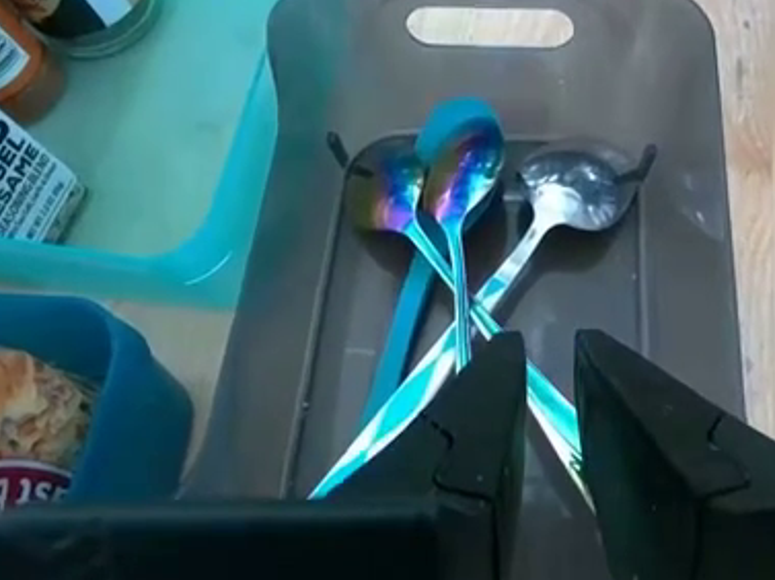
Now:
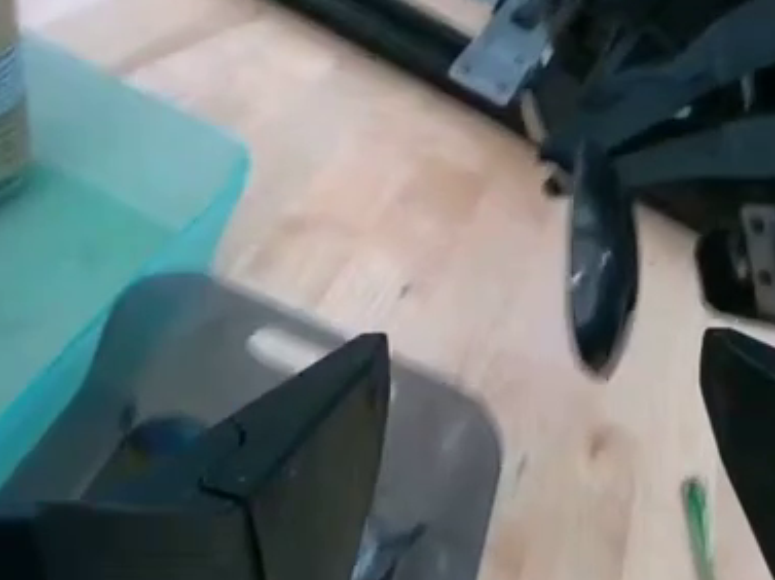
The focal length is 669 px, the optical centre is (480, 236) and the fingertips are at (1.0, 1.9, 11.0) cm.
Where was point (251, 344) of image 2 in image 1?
[413, 25]
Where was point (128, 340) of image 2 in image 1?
[300, 77]
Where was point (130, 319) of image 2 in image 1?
[289, 47]
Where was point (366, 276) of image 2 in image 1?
out of view
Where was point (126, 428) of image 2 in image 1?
[343, 162]
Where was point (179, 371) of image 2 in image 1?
[363, 89]
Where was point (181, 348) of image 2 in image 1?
[351, 63]
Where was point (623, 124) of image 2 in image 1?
out of view
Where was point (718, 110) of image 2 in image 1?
out of view
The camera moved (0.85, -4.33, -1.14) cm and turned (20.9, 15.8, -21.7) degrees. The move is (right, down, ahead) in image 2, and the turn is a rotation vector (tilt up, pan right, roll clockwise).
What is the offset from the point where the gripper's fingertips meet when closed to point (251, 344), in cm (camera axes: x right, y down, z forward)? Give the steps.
Same point in image 1: (413, 25)
Lens distortion: small
With the camera's turn undone = (413, 25) rotated by (-20.9, -15.8, 21.7) degrees = (267, 222)
Disparity in y = 222 − 344 = -122 px
Pixels from centre = 222 − 236 = -14 px
Depth = (focal length × move down − pixels from centre × move ahead) ÷ disparity = (669 × (-4.33) − (-14) × (-1.14)) ÷ (-122) = (-2896.77 − 15.96) ÷ (-122) = -2912.73 ÷ (-122) = 23.9 cm
Right of the camera = (x − centre x) × depth ÷ focal length = (251 − 480) × 23.9 ÷ 669 = -8.2 cm
Down from the camera = (y − centre y) × depth ÷ focal length = (344 − 236) × 23.9 ÷ 669 = 3.9 cm
From the fingertips = (right, down, depth) − fingertips = (-8.2, 3.9, 23.9) − (1.0, 1.9, 11.0) = (-9.2, 2.0, 12.9) cm
If I closed now, would that point be between the fingertips? no
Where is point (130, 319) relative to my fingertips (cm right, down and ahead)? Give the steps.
Same point in image 1: (289, 47)
Lens distortion: small
With the camera's turn undone = (289, 47) rotated by (-20.9, -15.8, 21.7) degrees = (133, 189)
Disparity in y = 189 − 319 = -130 px
Pixels from centre = 189 − 236 = -47 px
Depth = (focal length × move down − pixels from centre × move ahead) ÷ disparity = (669 × (-4.33) − (-47) × (-1.14)) ÷ (-130) = (-2896.77 − 53.58) ÷ (-130) = -2950.35 ÷ (-130) = 22.7 cm
Right of the camera = (x − centre x) × depth ÷ focal length = (130 − 480) × 22.7 ÷ 669 = -11.9 cm
Down from the camera = (y − centre y) × depth ÷ focal length = (319 − 236) × 22.7 ÷ 669 = 2.8 cm
From the fingertips = (right, down, depth) − fingertips = (-11.9, 2.8, 22.7) − (1.0, 1.9, 11.0) = (-12.9, 0.9, 11.7) cm
If I closed now, would that point be between the fingertips? no
